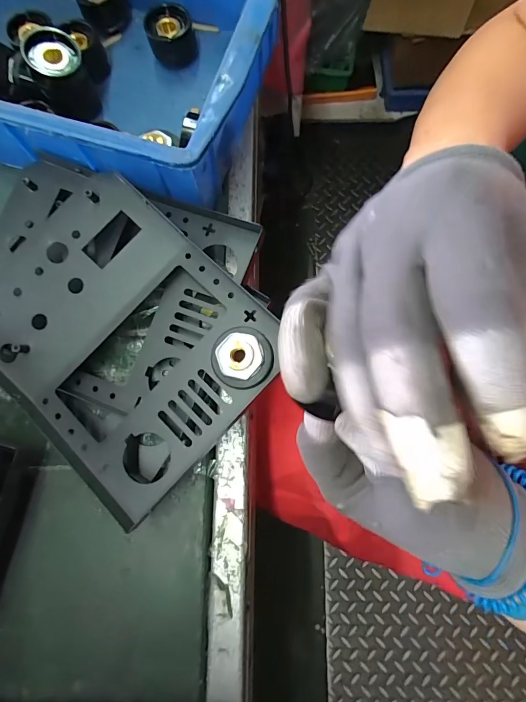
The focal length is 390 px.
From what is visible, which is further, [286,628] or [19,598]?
[286,628]

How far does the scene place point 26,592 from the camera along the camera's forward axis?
25.7 centimetres

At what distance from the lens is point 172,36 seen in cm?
31.7

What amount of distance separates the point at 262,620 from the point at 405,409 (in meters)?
0.995

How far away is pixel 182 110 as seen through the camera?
0.324 metres

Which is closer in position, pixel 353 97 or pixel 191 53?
pixel 191 53

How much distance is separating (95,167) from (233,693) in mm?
358

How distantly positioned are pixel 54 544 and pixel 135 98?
1.151 ft

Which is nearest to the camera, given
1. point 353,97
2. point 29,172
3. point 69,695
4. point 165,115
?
point 69,695

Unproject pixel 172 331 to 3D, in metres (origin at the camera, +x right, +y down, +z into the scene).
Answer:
(-0.063, -0.014, 0.272)

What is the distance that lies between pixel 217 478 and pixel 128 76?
0.342 metres

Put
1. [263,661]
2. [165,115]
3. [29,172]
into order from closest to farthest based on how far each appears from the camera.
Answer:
[29,172] < [165,115] < [263,661]

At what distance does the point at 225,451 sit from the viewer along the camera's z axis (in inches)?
10.88

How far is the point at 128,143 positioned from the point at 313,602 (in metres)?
1.020

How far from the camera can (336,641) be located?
909mm

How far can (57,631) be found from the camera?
0.253m

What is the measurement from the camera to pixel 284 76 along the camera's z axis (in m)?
0.624

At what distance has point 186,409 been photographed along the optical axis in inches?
9.81

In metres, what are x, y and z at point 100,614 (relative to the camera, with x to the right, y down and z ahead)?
(-0.104, 0.168, 0.256)

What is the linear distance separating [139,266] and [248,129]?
0.536ft

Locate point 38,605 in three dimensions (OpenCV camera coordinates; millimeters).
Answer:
(-143, 163, 256)

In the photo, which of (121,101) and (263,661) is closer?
(121,101)

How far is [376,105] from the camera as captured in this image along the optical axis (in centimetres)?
108.6
